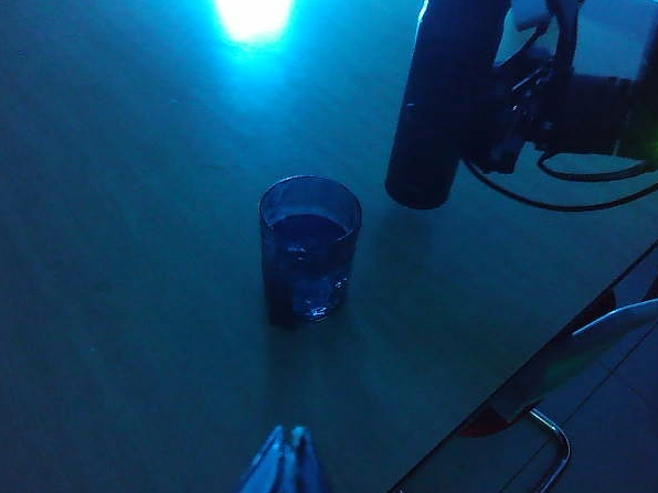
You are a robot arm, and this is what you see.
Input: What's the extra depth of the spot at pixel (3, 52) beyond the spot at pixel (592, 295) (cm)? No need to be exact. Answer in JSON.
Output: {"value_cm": 22}
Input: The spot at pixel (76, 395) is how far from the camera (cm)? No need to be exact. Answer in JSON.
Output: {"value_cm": 37}
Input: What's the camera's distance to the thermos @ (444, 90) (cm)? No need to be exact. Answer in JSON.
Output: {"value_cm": 39}
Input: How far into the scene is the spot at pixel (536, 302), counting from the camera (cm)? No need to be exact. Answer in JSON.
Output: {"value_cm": 46}
